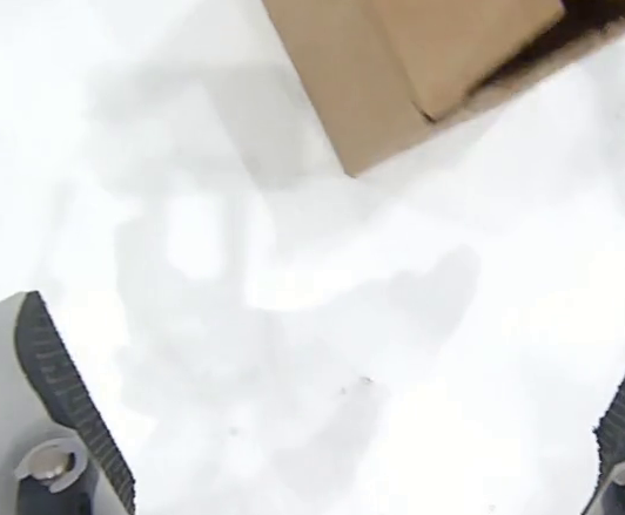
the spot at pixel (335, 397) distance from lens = 20 centimetres
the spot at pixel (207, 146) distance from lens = 20 centimetres
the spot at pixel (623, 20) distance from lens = 13 centimetres
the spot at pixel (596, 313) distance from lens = 22 centimetres
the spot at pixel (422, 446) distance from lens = 21 centimetres
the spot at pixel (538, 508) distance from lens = 21 centimetres
